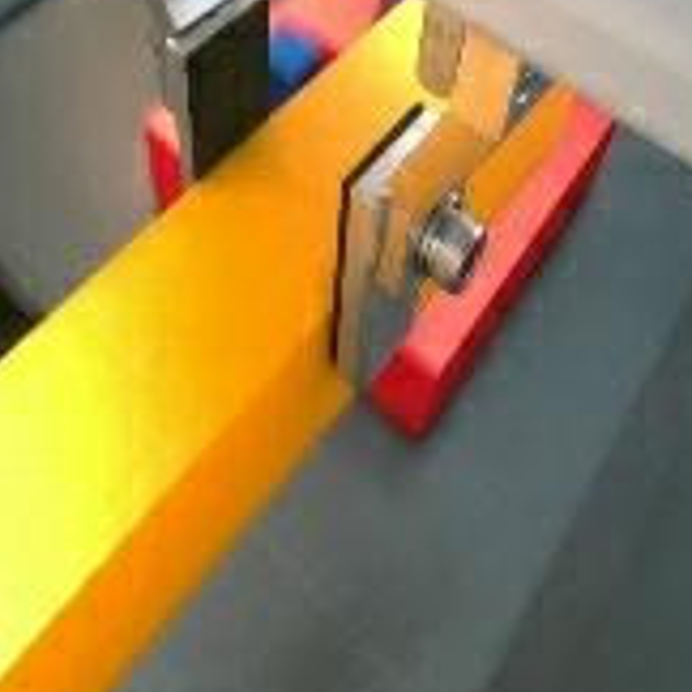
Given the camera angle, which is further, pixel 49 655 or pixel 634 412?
pixel 634 412

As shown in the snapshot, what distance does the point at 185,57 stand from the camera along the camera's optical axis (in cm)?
14.2

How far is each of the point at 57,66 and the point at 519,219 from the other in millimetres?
375

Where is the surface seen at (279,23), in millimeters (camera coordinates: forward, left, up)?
(492, 49, 174)

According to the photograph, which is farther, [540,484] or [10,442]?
[540,484]

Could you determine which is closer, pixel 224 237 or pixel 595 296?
pixel 224 237

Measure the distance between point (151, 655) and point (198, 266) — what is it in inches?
9.38

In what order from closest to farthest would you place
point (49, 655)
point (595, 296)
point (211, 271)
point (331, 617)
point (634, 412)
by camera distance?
point (49, 655) → point (211, 271) → point (331, 617) → point (634, 412) → point (595, 296)

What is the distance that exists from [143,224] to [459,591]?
0.917 feet

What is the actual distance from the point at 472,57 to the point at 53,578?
9.4 centimetres

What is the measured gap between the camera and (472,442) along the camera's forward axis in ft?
1.34

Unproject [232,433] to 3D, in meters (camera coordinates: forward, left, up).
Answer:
(0.127, 0.022, -0.013)

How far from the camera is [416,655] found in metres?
0.34

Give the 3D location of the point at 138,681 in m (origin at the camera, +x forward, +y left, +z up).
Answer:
(0.319, 0.105, -0.128)

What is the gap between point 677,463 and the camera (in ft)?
1.23

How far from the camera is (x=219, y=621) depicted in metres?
0.34

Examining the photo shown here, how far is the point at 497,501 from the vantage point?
1.290 feet

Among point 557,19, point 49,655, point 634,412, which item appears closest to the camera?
point 557,19

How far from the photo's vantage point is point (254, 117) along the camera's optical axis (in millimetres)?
166

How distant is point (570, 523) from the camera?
0.39 m

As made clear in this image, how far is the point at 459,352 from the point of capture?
0.38 metres

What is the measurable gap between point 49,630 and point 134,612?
2.3 centimetres

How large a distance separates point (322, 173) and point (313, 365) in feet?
0.12
